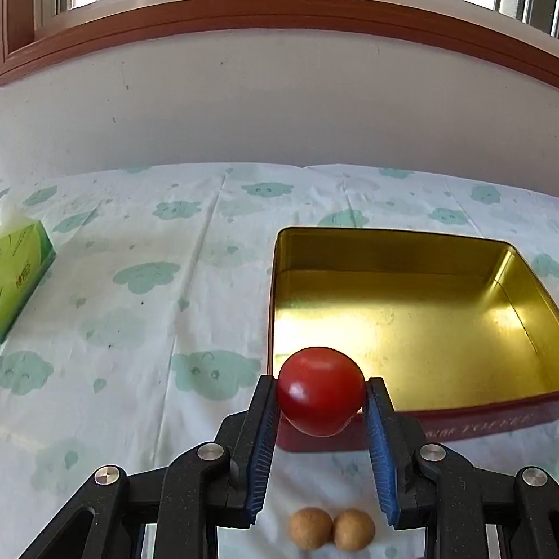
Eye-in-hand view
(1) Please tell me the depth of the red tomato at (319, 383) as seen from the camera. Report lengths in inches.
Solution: 4.3 in
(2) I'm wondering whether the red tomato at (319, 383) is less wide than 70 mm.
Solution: yes
